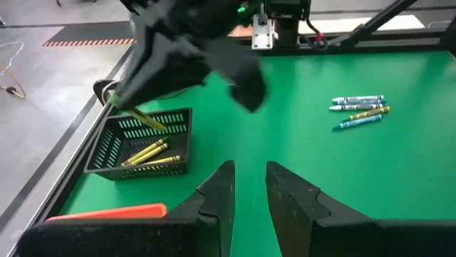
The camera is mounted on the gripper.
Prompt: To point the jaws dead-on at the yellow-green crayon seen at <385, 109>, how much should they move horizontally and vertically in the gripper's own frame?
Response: Right: 10.6 inches, down: 1.9 inches.

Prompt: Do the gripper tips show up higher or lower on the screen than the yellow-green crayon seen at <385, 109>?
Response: Lower.

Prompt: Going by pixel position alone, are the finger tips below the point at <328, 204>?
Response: No.

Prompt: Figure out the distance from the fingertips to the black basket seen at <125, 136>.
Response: About 14.7 inches.

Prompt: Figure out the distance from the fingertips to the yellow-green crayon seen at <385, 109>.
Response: About 16.1 inches.

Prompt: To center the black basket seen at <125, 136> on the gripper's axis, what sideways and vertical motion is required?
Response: Left: 8.0 inches, down: 3.9 inches.

